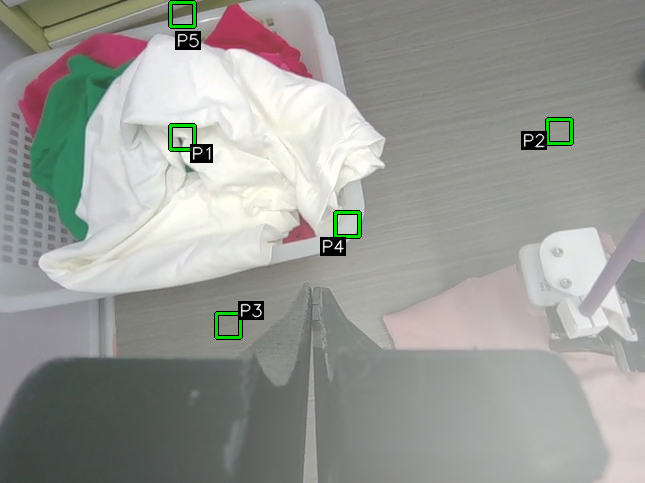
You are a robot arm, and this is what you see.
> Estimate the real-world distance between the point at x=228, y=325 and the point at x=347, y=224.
7.2in.
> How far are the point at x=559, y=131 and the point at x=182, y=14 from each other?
17.6in.
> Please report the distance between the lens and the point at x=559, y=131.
16.8in.
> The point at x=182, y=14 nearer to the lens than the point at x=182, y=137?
No.
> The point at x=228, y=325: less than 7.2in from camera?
No.
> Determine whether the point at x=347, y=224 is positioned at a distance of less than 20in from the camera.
Yes.
